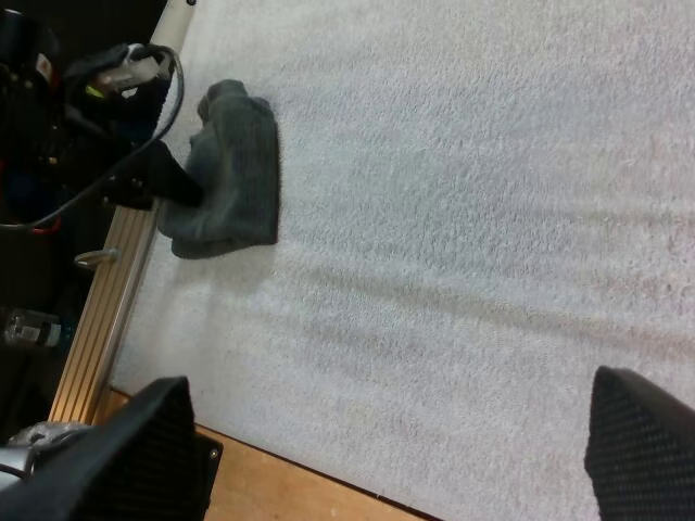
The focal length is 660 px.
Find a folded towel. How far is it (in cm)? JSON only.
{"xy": [235, 174], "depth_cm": 56.1}
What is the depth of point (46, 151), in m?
0.508
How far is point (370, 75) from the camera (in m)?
0.503
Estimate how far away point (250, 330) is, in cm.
52.5
